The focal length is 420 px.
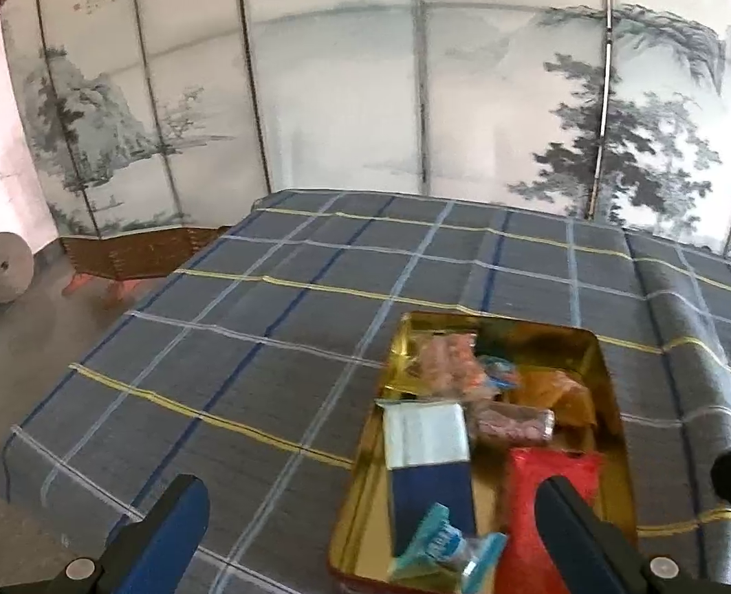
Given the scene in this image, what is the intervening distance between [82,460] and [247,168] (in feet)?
3.960

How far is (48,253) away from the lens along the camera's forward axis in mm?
2441

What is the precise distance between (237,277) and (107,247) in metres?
1.631

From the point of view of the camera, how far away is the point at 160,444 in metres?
0.318

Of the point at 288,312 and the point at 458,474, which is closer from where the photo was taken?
the point at 458,474

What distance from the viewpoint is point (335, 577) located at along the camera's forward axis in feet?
0.605

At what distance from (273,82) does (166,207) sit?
75.2cm

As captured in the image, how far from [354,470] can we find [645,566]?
20.1 centimetres

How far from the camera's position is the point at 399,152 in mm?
1202

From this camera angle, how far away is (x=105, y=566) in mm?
61

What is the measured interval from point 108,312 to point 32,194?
1452mm

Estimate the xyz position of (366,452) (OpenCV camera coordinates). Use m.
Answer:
(0.001, 0.102, 0.265)

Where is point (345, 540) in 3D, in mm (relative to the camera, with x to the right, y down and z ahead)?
(-13, 144, 223)

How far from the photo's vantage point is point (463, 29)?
93.7cm

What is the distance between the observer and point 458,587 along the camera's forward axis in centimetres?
18.5

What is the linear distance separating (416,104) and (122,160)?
1199 mm

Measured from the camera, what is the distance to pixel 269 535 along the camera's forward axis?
0.246m

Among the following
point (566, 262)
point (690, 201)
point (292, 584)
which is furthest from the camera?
point (690, 201)

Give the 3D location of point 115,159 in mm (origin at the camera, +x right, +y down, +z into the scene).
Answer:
(-1028, -613, 1486)

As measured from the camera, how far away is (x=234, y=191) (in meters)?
1.427

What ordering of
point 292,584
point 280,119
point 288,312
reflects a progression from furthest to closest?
point 280,119
point 288,312
point 292,584

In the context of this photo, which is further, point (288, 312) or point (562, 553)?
point (288, 312)

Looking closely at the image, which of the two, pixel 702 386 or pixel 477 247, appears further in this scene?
pixel 477 247
